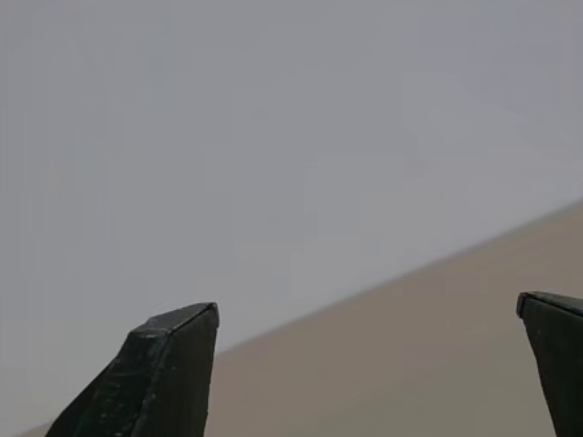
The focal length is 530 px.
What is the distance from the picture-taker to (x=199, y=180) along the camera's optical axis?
1.797 ft

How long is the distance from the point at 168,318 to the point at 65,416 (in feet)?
0.094

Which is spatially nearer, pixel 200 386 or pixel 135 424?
pixel 135 424

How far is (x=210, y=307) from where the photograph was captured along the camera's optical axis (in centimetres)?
10.1

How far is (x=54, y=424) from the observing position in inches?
2.47

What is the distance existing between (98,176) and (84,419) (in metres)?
0.485

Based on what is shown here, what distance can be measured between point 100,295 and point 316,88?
31.3cm

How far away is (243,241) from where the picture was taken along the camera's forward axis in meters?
0.572

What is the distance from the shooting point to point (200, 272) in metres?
0.562

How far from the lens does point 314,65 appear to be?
571mm

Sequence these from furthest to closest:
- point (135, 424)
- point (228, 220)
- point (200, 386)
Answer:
1. point (228, 220)
2. point (200, 386)
3. point (135, 424)

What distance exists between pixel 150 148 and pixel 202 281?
0.483 feet

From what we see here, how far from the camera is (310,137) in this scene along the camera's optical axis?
1.905ft

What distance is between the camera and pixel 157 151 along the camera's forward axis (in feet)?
1.742

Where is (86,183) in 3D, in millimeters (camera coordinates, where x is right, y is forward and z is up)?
(-196, 514, 33)

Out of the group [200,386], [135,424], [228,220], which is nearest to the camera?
[135,424]

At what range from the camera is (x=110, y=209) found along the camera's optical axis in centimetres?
52.4

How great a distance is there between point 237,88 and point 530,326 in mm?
484

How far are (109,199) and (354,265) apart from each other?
11.12 inches

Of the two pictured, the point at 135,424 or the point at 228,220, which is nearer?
the point at 135,424

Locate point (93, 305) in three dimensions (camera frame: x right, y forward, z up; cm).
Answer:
(-19.9, 53.0, -8.8)

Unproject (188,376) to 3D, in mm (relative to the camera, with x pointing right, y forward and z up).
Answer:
(-16, 83, -25)
